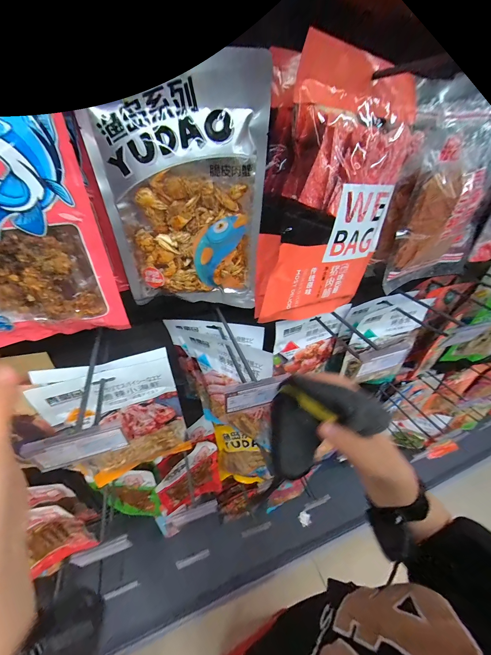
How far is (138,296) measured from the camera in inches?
14.81

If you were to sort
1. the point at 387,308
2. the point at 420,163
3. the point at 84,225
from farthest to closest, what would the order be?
1. the point at 387,308
2. the point at 420,163
3. the point at 84,225

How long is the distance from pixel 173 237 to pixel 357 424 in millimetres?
290

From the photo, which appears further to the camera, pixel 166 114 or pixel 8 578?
pixel 166 114

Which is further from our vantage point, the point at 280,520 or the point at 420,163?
the point at 280,520

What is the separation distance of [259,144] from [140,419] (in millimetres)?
418

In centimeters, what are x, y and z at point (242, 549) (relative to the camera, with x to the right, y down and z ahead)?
(-1.1, 85.9, 96.4)

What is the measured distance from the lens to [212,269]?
0.35m

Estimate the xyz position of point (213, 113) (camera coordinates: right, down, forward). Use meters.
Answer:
(-0.033, -0.218, 0.255)

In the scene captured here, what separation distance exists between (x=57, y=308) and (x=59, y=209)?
9.6 cm

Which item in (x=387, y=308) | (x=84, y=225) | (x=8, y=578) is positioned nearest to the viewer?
(x=8, y=578)

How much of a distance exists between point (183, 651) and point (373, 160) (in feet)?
4.83

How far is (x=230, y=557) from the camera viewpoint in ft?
3.11

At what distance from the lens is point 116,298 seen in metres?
0.27

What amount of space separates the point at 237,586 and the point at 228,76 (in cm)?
137.4

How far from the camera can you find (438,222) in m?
0.36

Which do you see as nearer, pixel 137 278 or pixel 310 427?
pixel 310 427

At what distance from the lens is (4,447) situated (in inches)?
5.88

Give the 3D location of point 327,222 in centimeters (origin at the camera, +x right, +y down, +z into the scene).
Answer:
(9.6, -12.3, 29.1)

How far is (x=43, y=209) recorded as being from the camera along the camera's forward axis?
0.20m

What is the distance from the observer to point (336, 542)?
3.190 feet

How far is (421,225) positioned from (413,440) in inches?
45.22

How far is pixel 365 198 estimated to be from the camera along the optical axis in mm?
298
